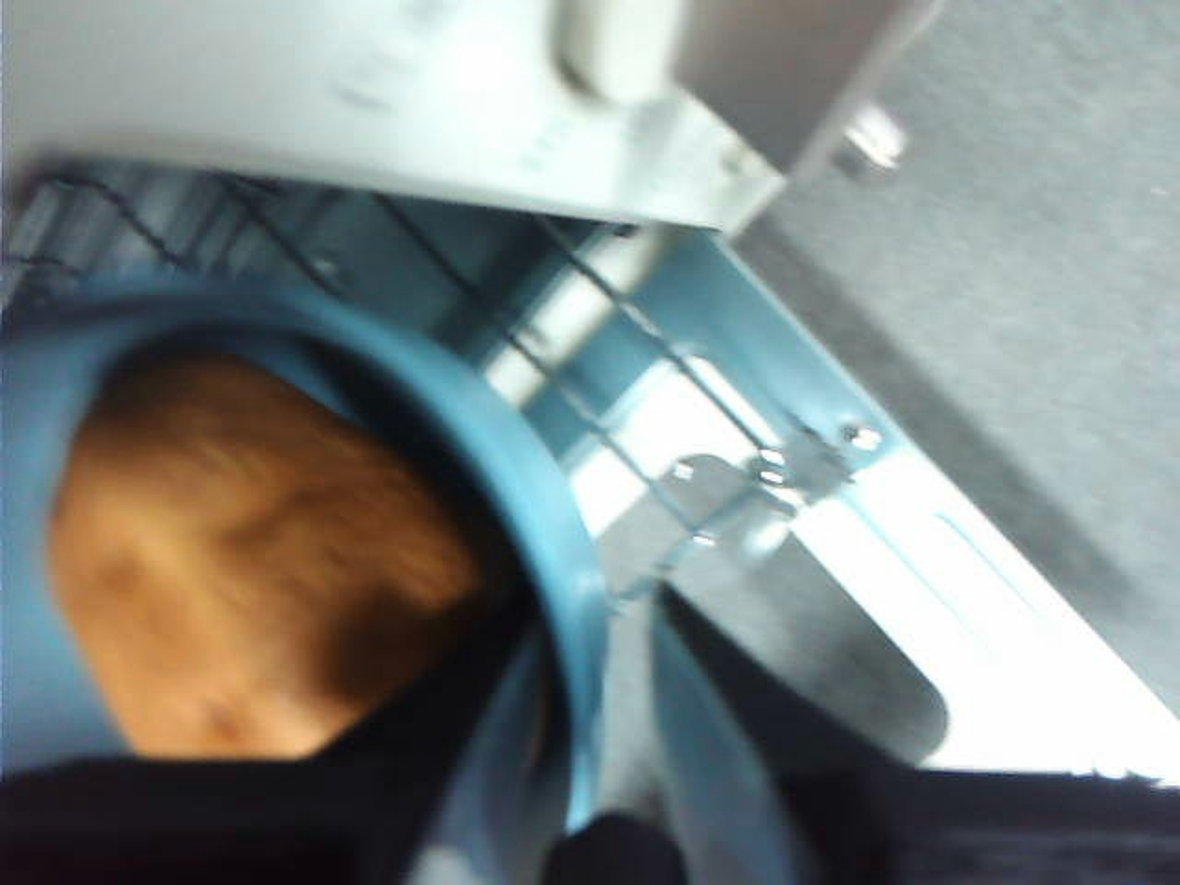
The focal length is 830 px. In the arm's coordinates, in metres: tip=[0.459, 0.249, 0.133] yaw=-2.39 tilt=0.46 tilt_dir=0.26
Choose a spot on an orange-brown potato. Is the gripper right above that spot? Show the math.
Orange-brown potato: at (260, 574)
Spot straight below the gripper: (604, 600)
Error right in the image ≈ -0.041 m
Error up in the image ≈ 0.008 m
Image right, in the arm's axes = (cos(yaw), sin(yaw)) = (cos(-2.39), sin(-2.39)) = (-0.731, -0.683)
Image up, in the arm's axes = (-sin(yaw), cos(yaw)) = (0.683, -0.731)
Move = error right × image right + error up × image up = -0.041 × (-0.731, -0.683) + 0.008 × (0.683, -0.731) = (0.035, 0.022) m
New position = tip + move = (0.459, 0.249) + (0.035, 0.022) = (0.494, 0.271) m
Distance to move = √(0.035² + 0.022²) = 0.041 m
Lined up (within 0.02 m)? 0.041 ≥ 0.02, so no
